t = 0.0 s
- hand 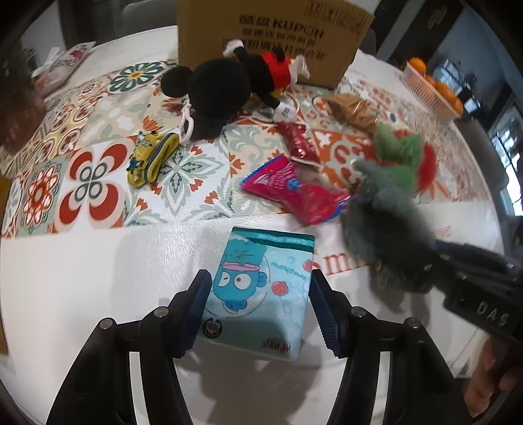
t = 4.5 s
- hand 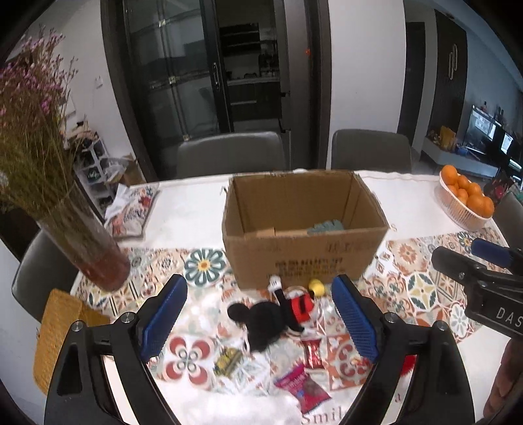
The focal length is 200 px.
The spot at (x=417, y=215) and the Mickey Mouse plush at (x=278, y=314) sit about 48.7 centimetres from each other.
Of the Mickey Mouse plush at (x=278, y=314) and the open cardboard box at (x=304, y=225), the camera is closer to the Mickey Mouse plush.
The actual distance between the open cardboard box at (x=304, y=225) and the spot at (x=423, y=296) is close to 31.5 centimetres.
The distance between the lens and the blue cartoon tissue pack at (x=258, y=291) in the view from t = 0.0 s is 9.7 centimetres.
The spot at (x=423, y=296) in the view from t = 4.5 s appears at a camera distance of 29.0 centimetres.
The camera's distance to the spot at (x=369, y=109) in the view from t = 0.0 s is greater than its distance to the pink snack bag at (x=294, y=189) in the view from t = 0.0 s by 5.3 centimetres.
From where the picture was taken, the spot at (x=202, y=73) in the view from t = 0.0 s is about 13.9 centimetres away.
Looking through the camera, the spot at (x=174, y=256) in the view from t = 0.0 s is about 13.5 centimetres away.
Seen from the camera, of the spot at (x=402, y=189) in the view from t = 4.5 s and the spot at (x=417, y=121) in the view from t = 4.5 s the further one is the spot at (x=417, y=121) in the view from t = 4.5 s.
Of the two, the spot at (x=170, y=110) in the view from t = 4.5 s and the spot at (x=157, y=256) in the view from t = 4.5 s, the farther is the spot at (x=170, y=110) in the view from t = 4.5 s.
